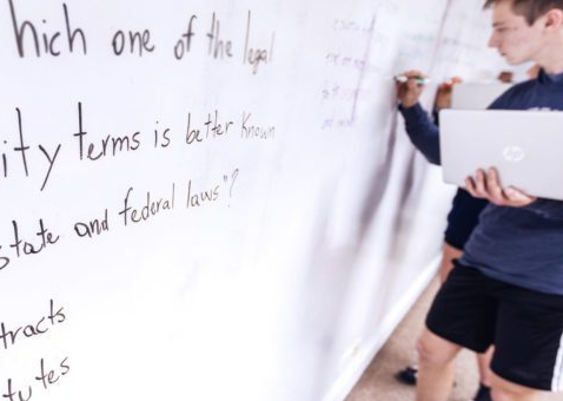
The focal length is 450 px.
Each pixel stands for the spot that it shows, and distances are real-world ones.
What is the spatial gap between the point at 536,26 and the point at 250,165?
2.66 feet

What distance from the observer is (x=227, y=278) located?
758 millimetres

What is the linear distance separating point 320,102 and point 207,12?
399 mm

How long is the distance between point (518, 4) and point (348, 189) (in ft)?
1.90

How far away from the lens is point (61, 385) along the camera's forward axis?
49 centimetres

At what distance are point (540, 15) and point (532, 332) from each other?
73cm

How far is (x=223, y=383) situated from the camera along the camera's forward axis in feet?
2.77

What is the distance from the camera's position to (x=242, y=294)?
821 mm

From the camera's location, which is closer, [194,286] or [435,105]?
[194,286]

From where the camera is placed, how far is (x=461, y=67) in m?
1.91

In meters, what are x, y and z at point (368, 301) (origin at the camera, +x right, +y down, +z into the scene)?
(0.33, 0.39, 1.69)

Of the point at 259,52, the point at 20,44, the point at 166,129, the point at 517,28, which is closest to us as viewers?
the point at 20,44

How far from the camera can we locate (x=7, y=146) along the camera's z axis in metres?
0.37

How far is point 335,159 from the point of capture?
3.49ft

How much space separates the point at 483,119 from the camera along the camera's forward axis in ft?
3.28

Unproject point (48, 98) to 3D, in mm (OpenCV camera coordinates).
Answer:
(-207, -90, 396)

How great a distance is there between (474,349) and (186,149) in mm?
1085

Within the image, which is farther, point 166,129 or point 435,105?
point 435,105

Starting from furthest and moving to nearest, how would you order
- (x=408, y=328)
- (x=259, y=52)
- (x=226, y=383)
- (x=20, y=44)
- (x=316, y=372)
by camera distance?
(x=408, y=328) > (x=316, y=372) > (x=226, y=383) > (x=259, y=52) > (x=20, y=44)

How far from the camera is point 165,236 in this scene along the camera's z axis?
0.58 meters

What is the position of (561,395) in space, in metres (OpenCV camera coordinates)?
(1.23, 0.86, 1.96)

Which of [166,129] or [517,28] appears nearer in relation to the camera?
[166,129]

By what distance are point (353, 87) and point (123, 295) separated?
0.72 meters
